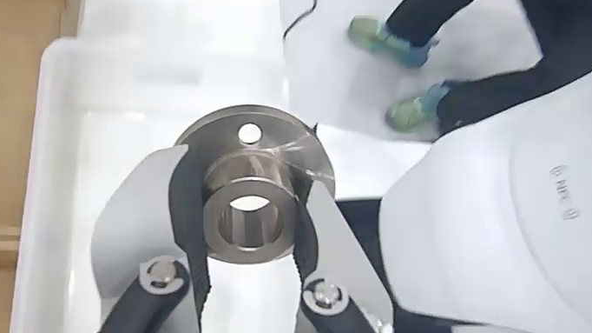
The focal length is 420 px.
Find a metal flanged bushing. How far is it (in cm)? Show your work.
Location: (255, 156)
Edge pixels: (240, 105), (283, 256)
Apparent size = sqrt((283 - 240)^2 + (256 - 105)^2) = 157 px
True size ≈ 5.1 cm
Distance = focal length * true size / apparent size = 420 * 5.1 / 157 = 13.6 cm
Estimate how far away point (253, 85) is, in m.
0.38
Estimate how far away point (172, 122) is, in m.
0.43
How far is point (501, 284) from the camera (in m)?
0.31
